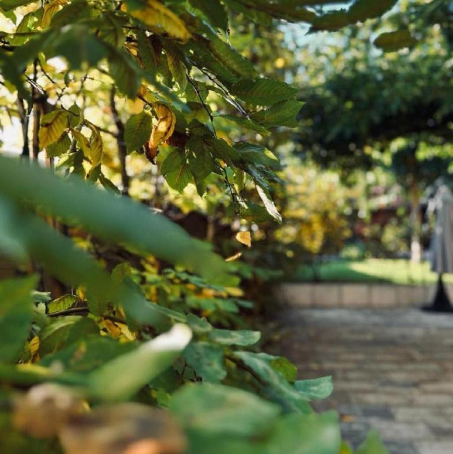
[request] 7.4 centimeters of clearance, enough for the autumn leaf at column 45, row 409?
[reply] Yes.
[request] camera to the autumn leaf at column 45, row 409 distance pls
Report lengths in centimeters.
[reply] 72.0 centimeters.
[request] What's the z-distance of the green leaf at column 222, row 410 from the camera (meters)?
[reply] 0.729 meters.
